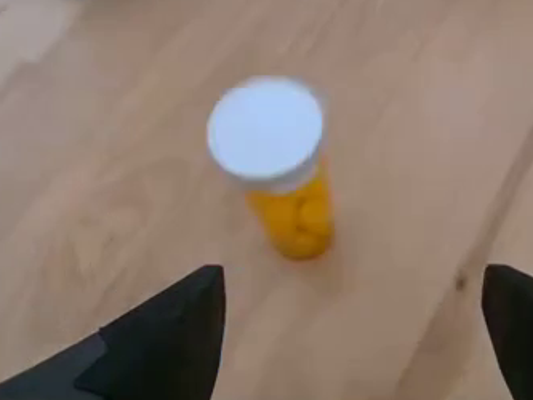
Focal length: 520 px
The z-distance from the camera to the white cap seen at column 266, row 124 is 11.7 cm.
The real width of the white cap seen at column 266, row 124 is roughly 2.6 cm.
